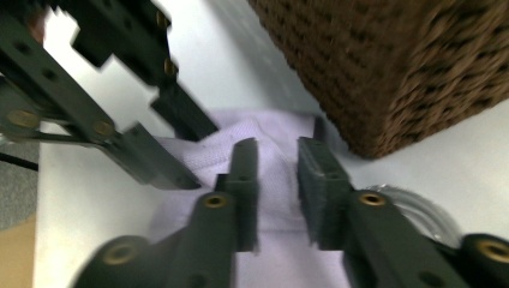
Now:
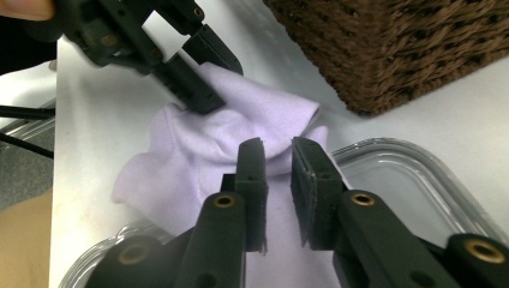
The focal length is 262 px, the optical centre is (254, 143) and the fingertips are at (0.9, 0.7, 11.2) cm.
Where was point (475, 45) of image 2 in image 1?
[484, 90]
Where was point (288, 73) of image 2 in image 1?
[287, 105]
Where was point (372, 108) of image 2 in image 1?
[376, 153]
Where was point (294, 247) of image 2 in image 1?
out of view
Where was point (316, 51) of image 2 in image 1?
[317, 86]
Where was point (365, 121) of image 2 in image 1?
[368, 163]
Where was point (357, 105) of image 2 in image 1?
[360, 149]
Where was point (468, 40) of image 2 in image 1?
[477, 87]
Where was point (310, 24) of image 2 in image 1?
[311, 58]
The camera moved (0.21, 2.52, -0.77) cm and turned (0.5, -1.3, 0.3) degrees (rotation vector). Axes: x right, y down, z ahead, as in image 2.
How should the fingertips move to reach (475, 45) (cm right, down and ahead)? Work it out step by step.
Same point in image 1: (484, 90)
Lens distortion: small
Corrected for the turn = (484, 90) rotated by (-0.5, 1.3, -0.3) degrees = (494, 90)
Shift in y = 90 - 45 = 45 px
Pixels from centre = 90 - 143 = -53 px
Depth = (focal length * move down - pixels from centre * move ahead) / shift = (262 * 2.52 - (-53) * (-0.77)) / 45 = (660.24 - 40.81) / 45 = 619.43 / 45 = 13.8 cm
Right of the camera ~ 11.8 cm
Down from the camera ~ -5.3 cm
Offset = (right, down, depth) - fingertips = (11.8, -5.3, 13.8) - (0.9, 0.7, 11.2) = (10.9, -6.0, 2.6) cm
Would the fingertips close on that exact spot? no
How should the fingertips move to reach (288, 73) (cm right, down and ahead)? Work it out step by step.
Same point in image 1: (287, 105)
Lens distortion: small
Corrected for the turn = (287, 105) rotated by (-0.5, 1.3, -0.3) degrees = (293, 107)
Shift in y = 107 - 73 = 34 px
Pixels from centre = 107 - 143 = -36 px
Depth = (focal length * move down - pixels from centre * move ahead) / shift = (262 * 2.52 - (-36) * (-0.77)) / 34 = (660.24 - 27.72) / 34 = 632.52 / 34 = 18.6 cm
Right of the camera = (x - centre x) * depth / focal length = (288 - 254) * 18.6 / 262 = 2.4 cm
Down from the camera = (y - centre y) * depth / focal length = (73 - 143) * 18.6 / 262 = -5.0 cm
Offset = (right, down, depth) - fingertips = (2.4, -5.0, 18.6) - (0.9, 0.7, 11.2) = (1.5, -5.7, 7.4) cm
Would the fingertips close on that exact spot? no
